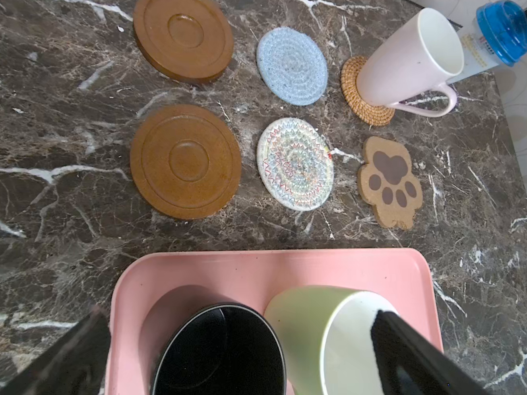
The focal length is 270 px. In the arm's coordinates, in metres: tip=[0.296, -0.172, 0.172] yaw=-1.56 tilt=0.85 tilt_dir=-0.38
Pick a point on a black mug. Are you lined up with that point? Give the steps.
Black mug: pixel (211, 356)
Going straight down, the gripper lands at: (194, 302)
Error right in the image ≈ 0.038 m
Error up in the image ≈ -0.050 m
Image right, in the arm's axes = (cos(yaw), sin(yaw)) = (cos(-1.56), sin(-1.56)) = (0.011, -1.000)
Image up, in the arm's axes = (-sin(yaw), cos(yaw)) = (1.000, 0.011)
Move = error right * image right + error up * image up = 0.038 * (0.011, -1.000) + (-0.050) * (1.000, 0.011) = (-0.050, -0.039) m
Goal = tip + move = (0.296, -0.172) + (-0.050, -0.039) = (0.246, -0.211) m
Length of the move = sqrt((-0.050)^2 + (-0.039)^2) = 0.063 m
Lined up (within 0.02 m)? 0.063 >= 0.02, so no
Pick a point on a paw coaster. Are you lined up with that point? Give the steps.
Paw coaster: pixel (389, 185)
Going straight down, the gripper lands at: (194, 302)
Error right in the image ≈ 0.287 m
Error up in the image ≈ 0.117 m
Image right, in the arm's axes = (cos(yaw), sin(yaw)) = (cos(-1.56), sin(-1.56)) = (0.011, -1.000)
Image up, in the arm's axes = (-sin(yaw), cos(yaw)) = (1.000, 0.011)
Move = error right * image right + error up * image up = 0.287 * (0.011, -1.000) + 0.117 * (1.000, 0.011) = (0.120, -0.286) m
Goal = tip + move = (0.296, -0.172) + (0.120, -0.286) = (0.416, -0.458) m
Length of the move = sqrt(0.120^2 + (-0.286)^2) = 0.310 m
Lined up (within 0.02 m)? 0.310 >= 0.02, so no
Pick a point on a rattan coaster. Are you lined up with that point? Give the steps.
Rattan coaster: pixel (373, 114)
Going straight down, the gripper lands at: (194, 302)
Error right in the image ≈ 0.274 m
Error up in the image ≈ 0.216 m
Image right, in the arm's axes = (cos(yaw), sin(yaw)) = (cos(-1.56), sin(-1.56)) = (0.011, -1.000)
Image up, in the arm's axes = (-sin(yaw), cos(yaw)) = (1.000, 0.011)
Move = error right * image right + error up * image up = 0.274 * (0.011, -1.000) + 0.216 * (1.000, 0.011) = (0.219, -0.272) m
Goal = tip + move = (0.296, -0.172) + (0.219, -0.272) = (0.515, -0.444) m
Length of the move = sqrt(0.219^2 + (-0.272)^2) = 0.349 m
Lined up (within 0.02 m)? 0.349 >= 0.02, so no
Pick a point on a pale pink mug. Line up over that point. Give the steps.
Pale pink mug: pixel (418, 59)
Going straight down, the gripper lands at: (194, 302)
Error right in the image ≈ 0.238 m
Error up in the image ≈ 0.223 m
Image right, in the arm's axes = (cos(yaw), sin(yaw)) = (cos(-1.56), sin(-1.56)) = (0.011, -1.000)
Image up, in the arm's axes = (-sin(yaw), cos(yaw)) = (1.000, 0.011)
Move = error right * image right + error up * image up = 0.238 * (0.011, -1.000) + 0.223 * (1.000, 0.011) = (0.226, -0.236) m
Goal = tip + move = (0.296, -0.172) + (0.226, -0.236) = (0.522, -0.408) m
Length of the move = sqrt(0.226^2 + (-0.236)^2) = 0.327 m
Lined up before moving (within 0.02 m)? 0.327 >= 0.02, so no
